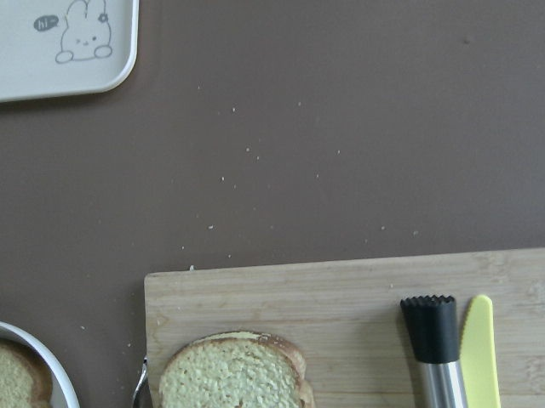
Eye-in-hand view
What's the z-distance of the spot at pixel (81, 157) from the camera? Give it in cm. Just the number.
35.0
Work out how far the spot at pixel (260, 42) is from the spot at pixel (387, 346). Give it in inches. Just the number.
9.8
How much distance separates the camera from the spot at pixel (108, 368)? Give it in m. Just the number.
0.321
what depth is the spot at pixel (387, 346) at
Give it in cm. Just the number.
26.0
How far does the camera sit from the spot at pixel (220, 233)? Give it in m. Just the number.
0.312
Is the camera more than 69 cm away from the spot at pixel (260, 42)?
No.
